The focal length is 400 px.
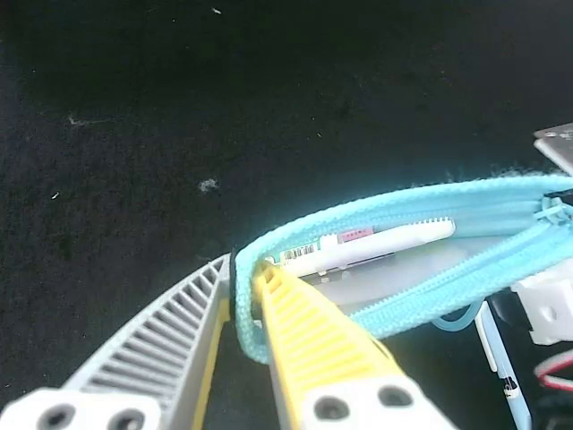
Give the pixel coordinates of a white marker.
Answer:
[376, 244]

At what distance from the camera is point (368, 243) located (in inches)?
6.66
